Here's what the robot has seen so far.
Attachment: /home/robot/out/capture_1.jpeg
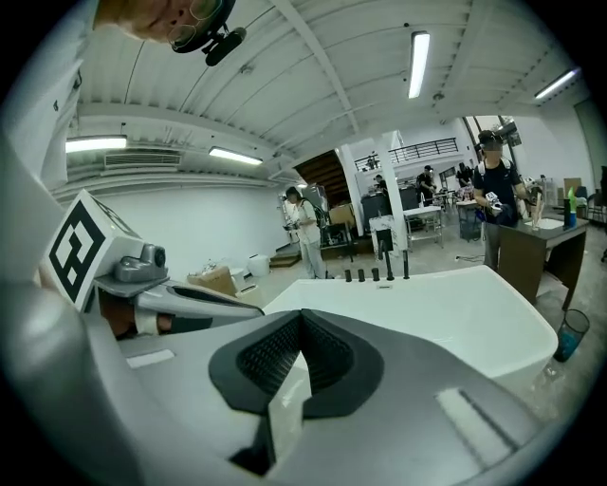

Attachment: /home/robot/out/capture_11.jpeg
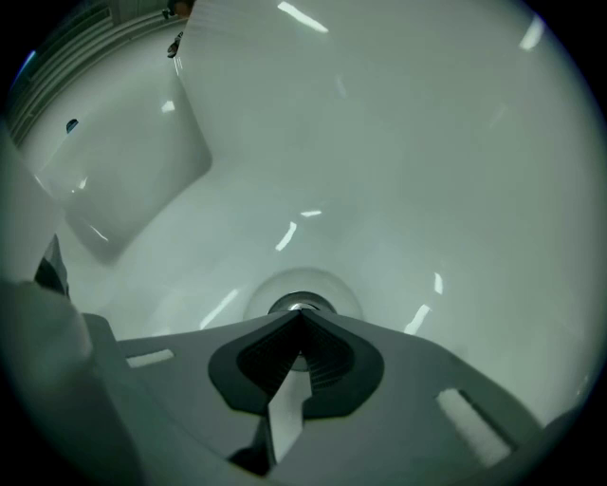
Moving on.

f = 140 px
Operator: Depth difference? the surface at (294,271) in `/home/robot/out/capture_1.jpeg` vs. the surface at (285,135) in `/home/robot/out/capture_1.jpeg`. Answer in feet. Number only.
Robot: 2.9
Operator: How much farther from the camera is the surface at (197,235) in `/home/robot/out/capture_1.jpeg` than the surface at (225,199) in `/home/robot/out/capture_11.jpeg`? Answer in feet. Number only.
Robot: 7.8
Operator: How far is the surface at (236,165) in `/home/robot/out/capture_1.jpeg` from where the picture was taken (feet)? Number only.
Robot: 10.2
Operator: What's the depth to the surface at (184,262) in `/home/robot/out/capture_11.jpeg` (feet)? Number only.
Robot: 1.2
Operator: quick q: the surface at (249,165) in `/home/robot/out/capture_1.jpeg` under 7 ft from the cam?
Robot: No.
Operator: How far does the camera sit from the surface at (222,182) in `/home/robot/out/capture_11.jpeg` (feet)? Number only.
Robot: 1.3
